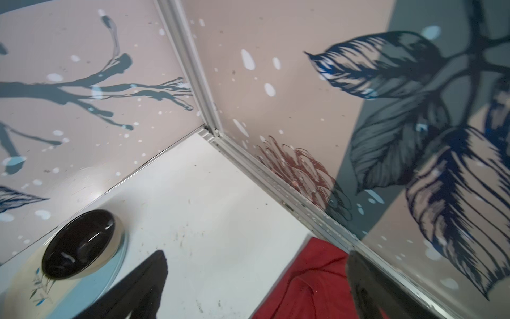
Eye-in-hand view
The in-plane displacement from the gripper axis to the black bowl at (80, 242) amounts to 13.6 inches left and 8.1 inches down.
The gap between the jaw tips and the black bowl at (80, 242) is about 17.4 inches.
